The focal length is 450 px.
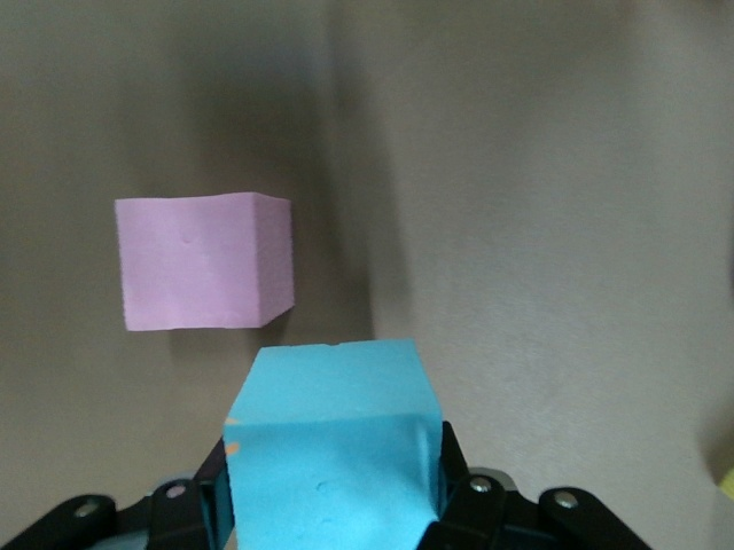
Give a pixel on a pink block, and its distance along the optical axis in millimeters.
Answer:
[203,261], 188 millimeters

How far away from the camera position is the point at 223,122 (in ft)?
0.789

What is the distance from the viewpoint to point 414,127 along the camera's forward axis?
0.235 metres

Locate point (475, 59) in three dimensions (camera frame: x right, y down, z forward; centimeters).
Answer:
(5.5, -11.3, 22.9)

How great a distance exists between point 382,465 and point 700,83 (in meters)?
0.245

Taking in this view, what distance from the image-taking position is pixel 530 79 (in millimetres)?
228

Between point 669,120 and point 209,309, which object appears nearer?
point 209,309

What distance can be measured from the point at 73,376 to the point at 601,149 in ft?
1.064

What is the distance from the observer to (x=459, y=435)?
0.824 feet

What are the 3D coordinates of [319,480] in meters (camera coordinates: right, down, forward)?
(-0.013, 0.055, 0.118)

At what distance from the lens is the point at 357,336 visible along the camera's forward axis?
0.249m

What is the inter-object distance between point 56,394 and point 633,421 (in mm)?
335

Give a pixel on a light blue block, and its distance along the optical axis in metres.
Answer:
[333,440], 0.117 metres

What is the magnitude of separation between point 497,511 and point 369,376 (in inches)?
2.13

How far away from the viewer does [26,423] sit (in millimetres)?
267

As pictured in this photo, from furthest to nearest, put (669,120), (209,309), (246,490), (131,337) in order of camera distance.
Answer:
(131,337) → (669,120) → (209,309) → (246,490)

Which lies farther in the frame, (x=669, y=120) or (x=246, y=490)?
(x=669, y=120)

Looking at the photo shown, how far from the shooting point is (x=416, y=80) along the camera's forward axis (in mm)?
232

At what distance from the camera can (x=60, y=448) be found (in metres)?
0.268
